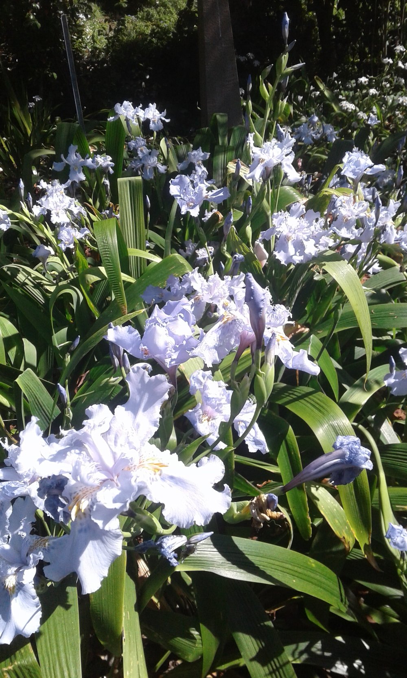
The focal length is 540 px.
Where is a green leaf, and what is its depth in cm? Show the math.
Position in the image: (265, 567)
Opposite edges: (197, 549), (341, 586)
Span in the image = √((341 − 197)² + (586 − 549)²) = 149 px
Physical span ≈ 12.6 cm
Distance from the camera = focal length × physical span / span in the image = 540 × 12.6 / 149 = 45.7 cm
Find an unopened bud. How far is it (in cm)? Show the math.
Position in the image: (256, 307)
Opposite edges: (251, 273), (260, 347)
Span in the image = √((260 − 251)² + (347 − 273)²) = 75 px
Physical span ≈ 5.4 cm
Distance from the camera = focal length × physical span / span in the image = 540 × 5.4 / 75 = 38.9 cm
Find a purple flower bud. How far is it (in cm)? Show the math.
Position in the image: (336, 464)
Opposite edges: (282, 488), (369, 449)
Span in the image = √((369 − 282)² + (488 − 449)²) = 95 px
Physical span ≈ 7.1 cm
Distance from the camera = focal length × physical span / span in the image = 540 × 7.1 / 95 = 40.4 cm
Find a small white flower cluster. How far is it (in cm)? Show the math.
Position in the image: (140, 114)
Opposite edges: (114, 110), (169, 121)
Span in the image = √((169 − 114)² + (121 − 110)²) = 56 px
Physical span ≈ 10.4 cm
Distance from the camera = focal length × physical span / span in the image = 540 × 10.4 / 56 = 100.3 cm
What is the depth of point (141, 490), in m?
0.337
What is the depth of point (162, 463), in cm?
35.6
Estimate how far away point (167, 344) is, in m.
0.410
